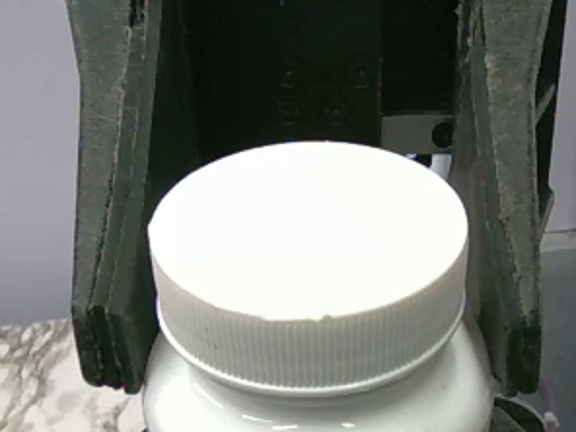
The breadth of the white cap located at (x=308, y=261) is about thirty-five millimetres.
